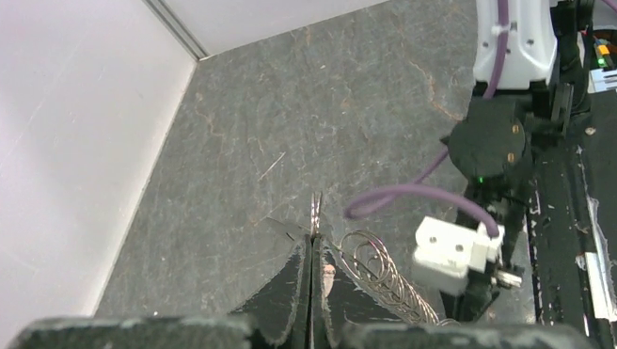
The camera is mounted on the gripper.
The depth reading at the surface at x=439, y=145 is 22.9 inches.
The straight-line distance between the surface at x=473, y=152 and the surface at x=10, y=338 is 28.7 inches.
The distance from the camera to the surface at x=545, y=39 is 12.8 inches.
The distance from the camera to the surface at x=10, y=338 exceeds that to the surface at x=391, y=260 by 4.5 inches.
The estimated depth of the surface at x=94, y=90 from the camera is 32.2 inches.
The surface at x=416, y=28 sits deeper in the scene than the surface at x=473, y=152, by 17.0 inches.
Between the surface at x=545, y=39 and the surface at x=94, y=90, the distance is 31.0 inches.
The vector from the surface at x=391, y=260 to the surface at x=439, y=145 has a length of 7.2 inches.
